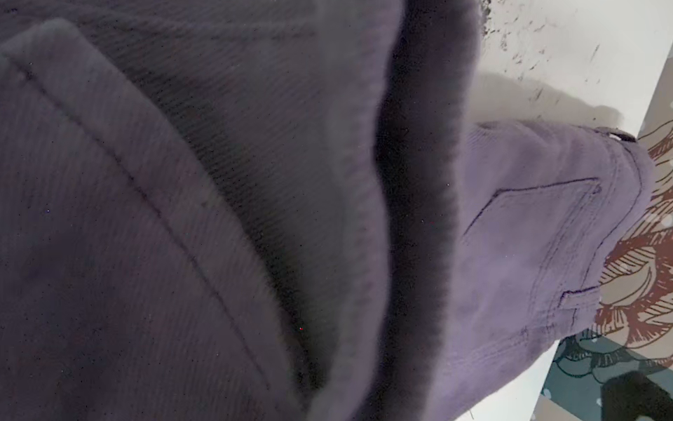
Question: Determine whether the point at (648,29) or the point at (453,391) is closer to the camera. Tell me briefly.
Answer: The point at (453,391), by the look of it.

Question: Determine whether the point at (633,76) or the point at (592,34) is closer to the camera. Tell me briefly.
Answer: The point at (592,34), by the look of it.

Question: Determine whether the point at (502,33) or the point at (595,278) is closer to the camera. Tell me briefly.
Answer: The point at (502,33), by the look of it.

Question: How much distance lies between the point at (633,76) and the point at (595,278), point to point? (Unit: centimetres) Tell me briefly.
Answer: ~15.9 centimeters

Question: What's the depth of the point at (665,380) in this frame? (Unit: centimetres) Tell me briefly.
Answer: 47.0 centimeters or so.

